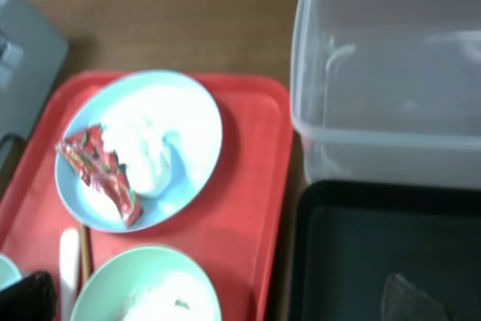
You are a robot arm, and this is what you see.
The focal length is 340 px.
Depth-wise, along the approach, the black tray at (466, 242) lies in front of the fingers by 14cm.
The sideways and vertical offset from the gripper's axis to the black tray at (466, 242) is 19cm to the right and 9cm down.
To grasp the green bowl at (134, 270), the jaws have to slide left.
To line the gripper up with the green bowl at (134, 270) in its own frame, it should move 7cm to the left and 13cm down.
